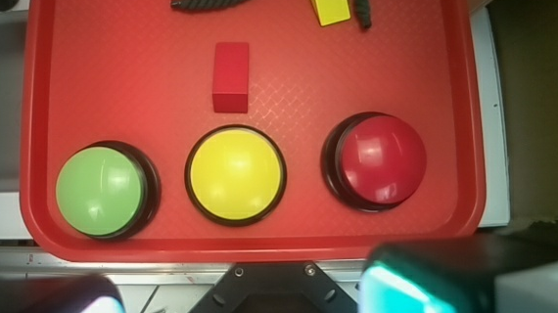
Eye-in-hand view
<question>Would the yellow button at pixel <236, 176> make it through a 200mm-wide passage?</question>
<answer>yes</answer>
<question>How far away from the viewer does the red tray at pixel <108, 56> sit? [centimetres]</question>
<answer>29.0cm</answer>
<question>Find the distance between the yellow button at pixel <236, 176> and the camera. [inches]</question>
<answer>9.9in</answer>
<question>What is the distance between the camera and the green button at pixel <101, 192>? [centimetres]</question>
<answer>25.1cm</answer>
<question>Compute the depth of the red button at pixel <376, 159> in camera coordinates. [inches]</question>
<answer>10.0in</answer>
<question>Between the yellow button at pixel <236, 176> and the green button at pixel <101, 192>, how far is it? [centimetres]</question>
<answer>10.7cm</answer>
